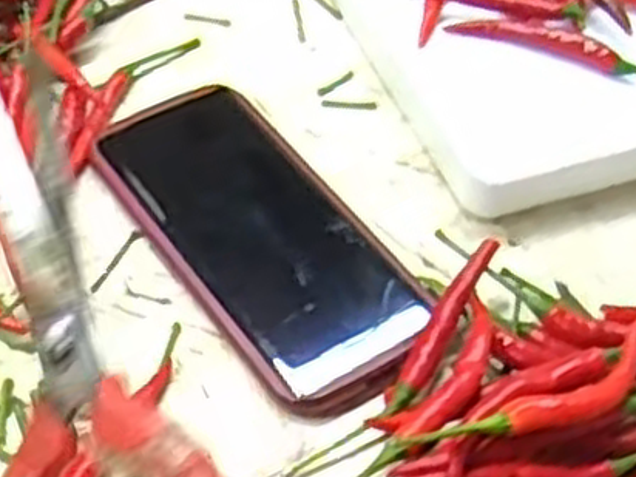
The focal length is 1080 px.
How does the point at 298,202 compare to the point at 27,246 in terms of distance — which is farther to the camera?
the point at 298,202

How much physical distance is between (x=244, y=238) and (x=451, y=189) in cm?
10.4

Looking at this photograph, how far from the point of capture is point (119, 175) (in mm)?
480

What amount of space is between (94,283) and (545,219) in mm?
209

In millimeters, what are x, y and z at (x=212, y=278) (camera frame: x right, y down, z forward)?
(-44, 17, 447)

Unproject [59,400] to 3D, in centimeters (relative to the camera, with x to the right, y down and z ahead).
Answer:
(-5.9, 3.7, 24.3)

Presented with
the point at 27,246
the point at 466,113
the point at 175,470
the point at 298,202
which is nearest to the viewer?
the point at 175,470

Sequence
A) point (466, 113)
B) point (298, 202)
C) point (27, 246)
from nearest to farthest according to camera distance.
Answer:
point (27, 246) < point (298, 202) < point (466, 113)

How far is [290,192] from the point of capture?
1.587 feet

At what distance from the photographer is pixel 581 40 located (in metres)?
0.539

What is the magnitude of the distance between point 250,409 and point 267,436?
0.043 ft

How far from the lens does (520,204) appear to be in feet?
1.604

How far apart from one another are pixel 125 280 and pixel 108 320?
23 mm

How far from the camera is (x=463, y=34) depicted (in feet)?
1.812

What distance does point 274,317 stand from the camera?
1.428 feet

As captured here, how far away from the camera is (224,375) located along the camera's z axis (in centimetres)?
42.6

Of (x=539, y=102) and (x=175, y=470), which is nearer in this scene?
(x=175, y=470)

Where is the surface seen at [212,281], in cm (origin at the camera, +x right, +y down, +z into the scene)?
(-4.4, 1.8, 44.6)

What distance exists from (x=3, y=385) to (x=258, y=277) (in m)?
0.111

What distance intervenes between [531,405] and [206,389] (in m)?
0.126

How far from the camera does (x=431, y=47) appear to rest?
55.0 centimetres

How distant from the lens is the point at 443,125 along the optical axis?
0.525m
